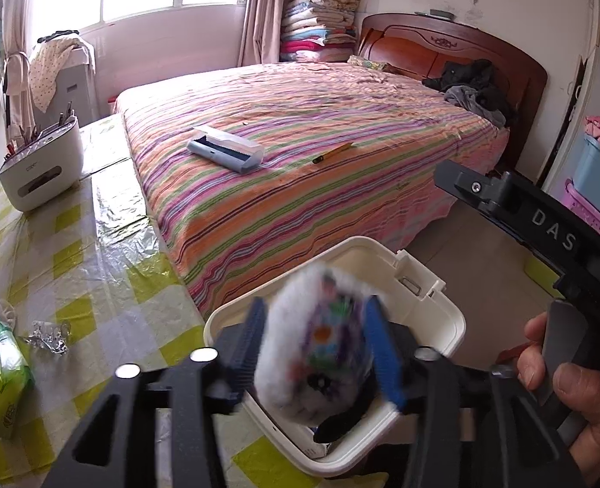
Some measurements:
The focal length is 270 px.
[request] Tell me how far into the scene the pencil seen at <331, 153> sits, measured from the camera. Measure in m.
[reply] 0.460
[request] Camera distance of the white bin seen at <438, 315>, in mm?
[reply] 252
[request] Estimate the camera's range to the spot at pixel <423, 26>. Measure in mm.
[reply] 1433
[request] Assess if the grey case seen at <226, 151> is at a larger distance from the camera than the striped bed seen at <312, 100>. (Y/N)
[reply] N
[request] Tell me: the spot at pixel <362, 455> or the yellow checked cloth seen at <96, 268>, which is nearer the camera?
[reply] spot at pixel <362, 455>
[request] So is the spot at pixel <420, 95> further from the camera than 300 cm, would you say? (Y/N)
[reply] N
